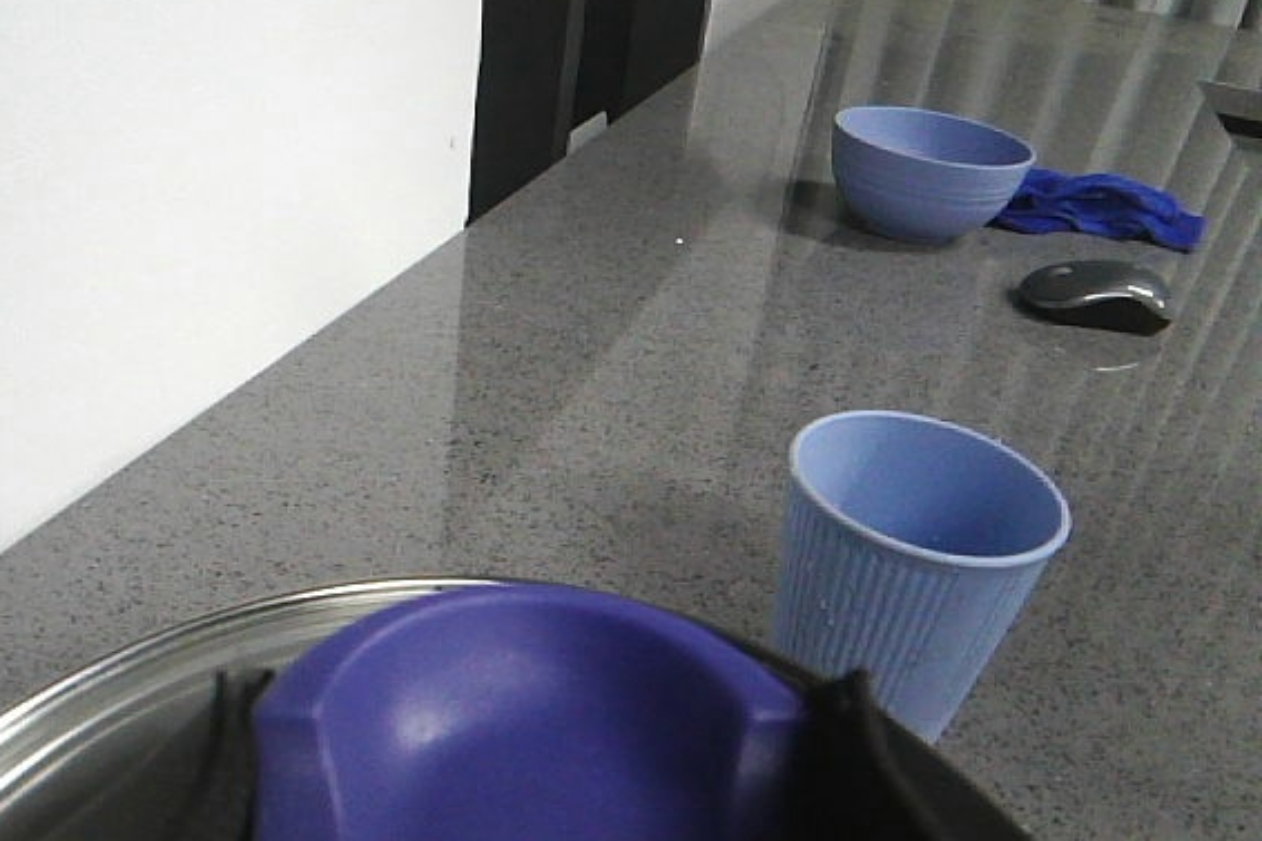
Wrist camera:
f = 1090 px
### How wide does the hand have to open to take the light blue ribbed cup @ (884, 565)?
About 73 millimeters, judging by the image.

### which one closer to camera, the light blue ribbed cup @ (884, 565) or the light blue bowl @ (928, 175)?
Should be the light blue ribbed cup.

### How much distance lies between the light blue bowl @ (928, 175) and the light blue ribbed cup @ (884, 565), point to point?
About 522 millimeters, straight-line.

